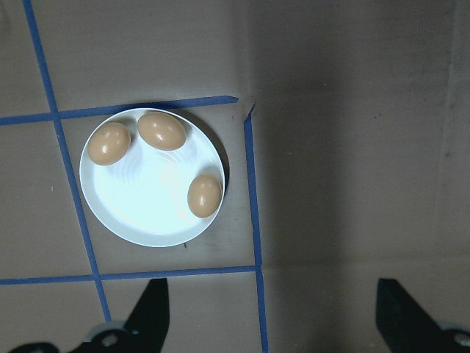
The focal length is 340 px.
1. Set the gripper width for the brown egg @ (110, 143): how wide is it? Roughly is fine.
Approx. 6 cm.
